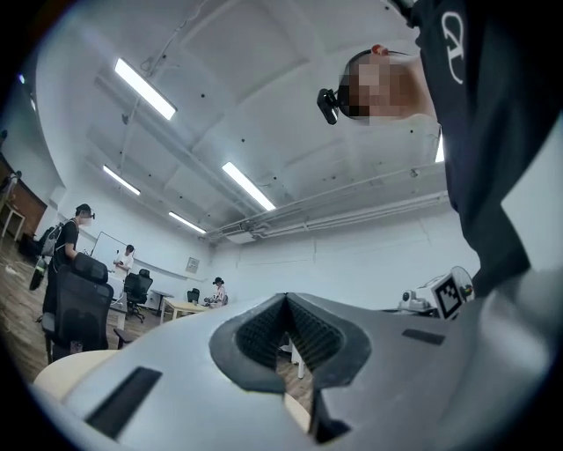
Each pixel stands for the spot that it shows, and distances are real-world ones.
(1) distance the spot at pixel (295, 186) and the spot at pixel (301, 152)
Solution: 0.90 m.
(2) Need to know the nearer one: the spot at pixel (335, 273) or the spot at pixel (193, 203).
Solution: The spot at pixel (335, 273).
(3) How far from the spot at pixel (368, 149) is the spot at pixel (193, 203)?
Solution: 4.94 m.
(4) In the actual world, the spot at pixel (407, 224) is how far from the spot at pixel (335, 273)?
Solution: 2.01 m.
(5) Could you figure out which of the spot at pixel (295, 186) and the spot at pixel (301, 152) is farther away?
Solution: The spot at pixel (295, 186).
(6) Do you think the spot at pixel (231, 290) or the spot at pixel (368, 149) is closer to the camera?
Solution: The spot at pixel (368, 149).
